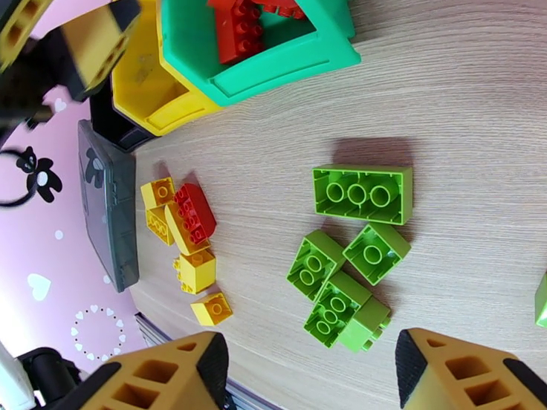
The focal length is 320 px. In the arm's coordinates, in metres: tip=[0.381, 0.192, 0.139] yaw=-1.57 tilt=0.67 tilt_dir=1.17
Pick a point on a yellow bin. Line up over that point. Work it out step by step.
Yellow bin: at (149, 95)
Spot straight below the gripper: (428, 228)
Offset right in the picture ≈ -0.272 m
Offset up in the picture ≈ 0.103 m
Picture right, in the arm's axes = (cos(yaw), sin(yaw)) = (cos(-1.57), sin(-1.57)) = (0.001, -1.000)
Picture up, in the arm's axes = (-sin(yaw), cos(yaw)) = (1.000, 0.001)
Move = offset right * picture right + offset up * picture up = -0.272 * (0.001, -1.000) + 0.103 * (1.000, 0.001) = (0.103, 0.272) m
Goal = tip + move = (0.381, 0.192) + (0.103, 0.272) = (0.484, 0.464) m
Distance to move = sqrt(0.103^2 + 0.272^2) = 0.291 m
Lined up before moving (within 0.02 m)? 0.291 >= 0.02, so no
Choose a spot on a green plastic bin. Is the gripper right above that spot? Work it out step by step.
Green plastic bin: at (304, 48)
Spot straight below the gripper: (428, 228)
Offset right in the picture ≈ -0.065 m
Offset up in the picture ≈ 0.110 m
Picture right, in the arm's axes = (cos(yaw), sin(yaw)) = (cos(-1.57), sin(-1.57)) = (0.001, -1.000)
Picture up, in the arm's axes = (-sin(yaw), cos(yaw)) = (1.000, 0.001)
Move = offset right * picture right + offset up * picture up = -0.065 * (0.001, -1.000) + 0.110 * (1.000, 0.001) = (0.110, 0.065) m
Goal = tip + move = (0.381, 0.192) + (0.110, 0.065) = (0.491, 0.257) m
Distance to move = sqrt(0.110^2 + 0.065^2) = 0.128 m
Lined up (within 0.02 m)? 0.128 >= 0.02, so no
